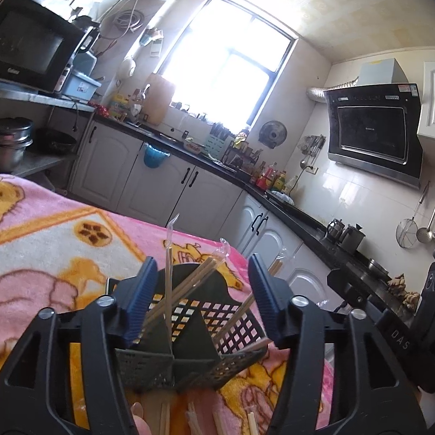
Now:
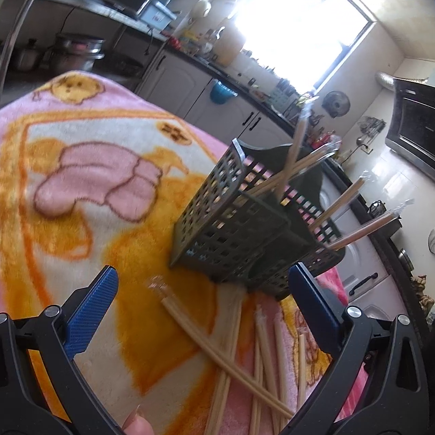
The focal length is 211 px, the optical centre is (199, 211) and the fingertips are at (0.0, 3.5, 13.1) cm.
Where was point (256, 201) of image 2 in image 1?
[128, 351]
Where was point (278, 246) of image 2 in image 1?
[180, 366]
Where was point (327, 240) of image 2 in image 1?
[242, 341]
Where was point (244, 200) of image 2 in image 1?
[116, 352]
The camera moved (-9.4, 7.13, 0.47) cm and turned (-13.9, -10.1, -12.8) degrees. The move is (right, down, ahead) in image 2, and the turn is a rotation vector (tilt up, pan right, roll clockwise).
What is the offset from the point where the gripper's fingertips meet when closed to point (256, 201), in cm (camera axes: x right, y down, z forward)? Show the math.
In image 1: (128, 351)
Lens distortion: too large to triangulate
Estimated depth ≈ 15.8 cm
Right of the camera = (x - centre x) × depth / focal length = (256 - 199) × 15.8 / 211 = 4.3 cm
Down from the camera = (y - centre y) × depth / focal length = (201 - 211) × 15.8 / 211 = -0.7 cm
Offset = (right, down, depth) - fingertips = (4.3, -0.7, 15.8) - (0.0, 3.5, 13.1) = (4.3, -4.2, 2.7) cm
Between the fingers? no
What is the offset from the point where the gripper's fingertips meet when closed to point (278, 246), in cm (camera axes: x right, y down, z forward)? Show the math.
In image 1: (180, 366)
Lens distortion: too large to triangulate
Estimated depth ≈ 19.9 cm
Right of the camera ≈ 7.9 cm
Down from the camera ≈ 3.5 cm
Offset = (right, down, depth) - fingertips = (7.9, 3.5, 19.9) - (0.0, 3.5, 13.1) = (7.9, 0.0, 6.8) cm
Between the fingers? no
